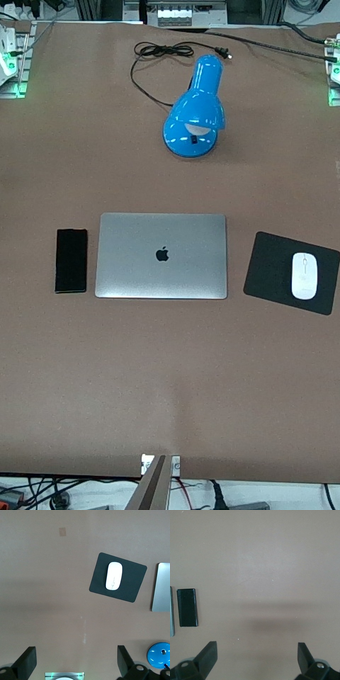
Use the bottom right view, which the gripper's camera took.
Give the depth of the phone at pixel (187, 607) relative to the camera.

554 mm

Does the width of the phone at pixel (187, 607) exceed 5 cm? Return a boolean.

true

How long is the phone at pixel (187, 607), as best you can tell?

154 mm

